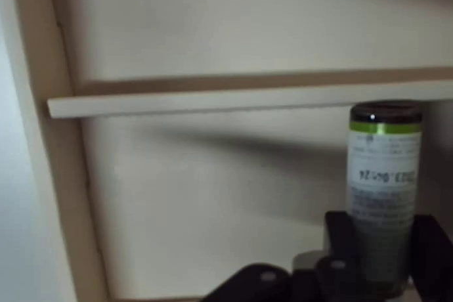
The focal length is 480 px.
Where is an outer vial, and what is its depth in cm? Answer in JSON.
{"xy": [385, 128], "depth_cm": 14.4}
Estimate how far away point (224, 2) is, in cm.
16.8
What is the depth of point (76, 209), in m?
0.180
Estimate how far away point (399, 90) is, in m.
0.158
